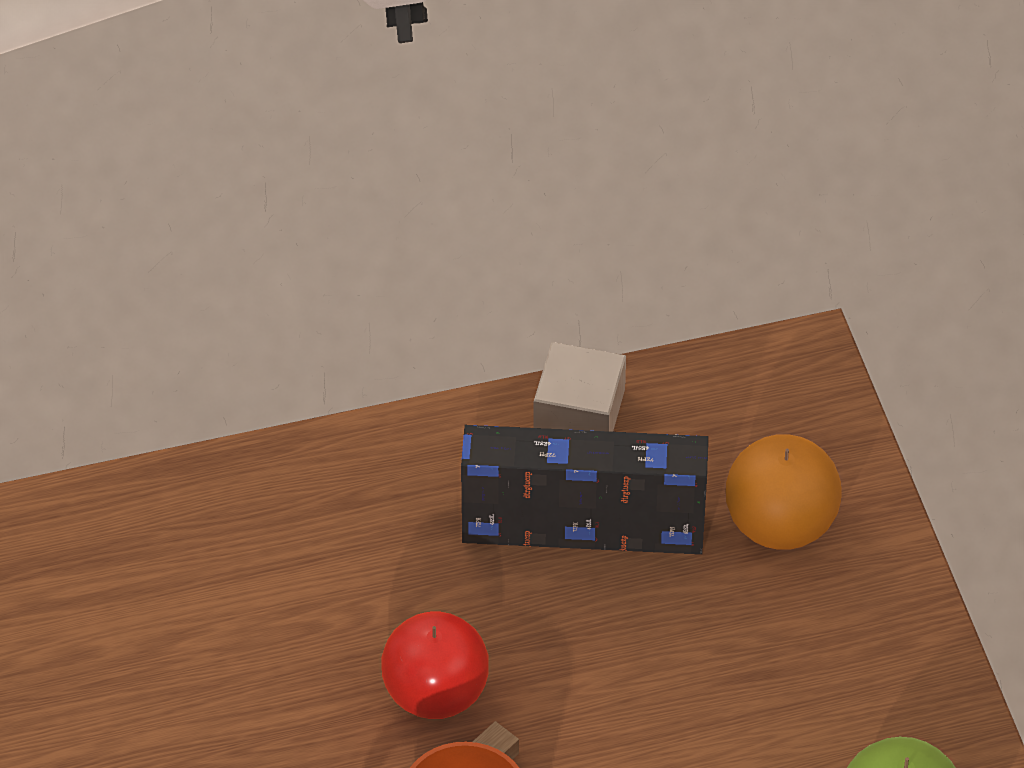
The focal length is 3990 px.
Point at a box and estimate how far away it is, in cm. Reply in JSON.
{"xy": [583, 489], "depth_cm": 274.6}
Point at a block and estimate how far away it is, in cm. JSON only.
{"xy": [579, 389], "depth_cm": 283.7}
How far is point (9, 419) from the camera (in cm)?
374.8
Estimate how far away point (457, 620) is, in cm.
268.6
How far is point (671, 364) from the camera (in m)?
2.90
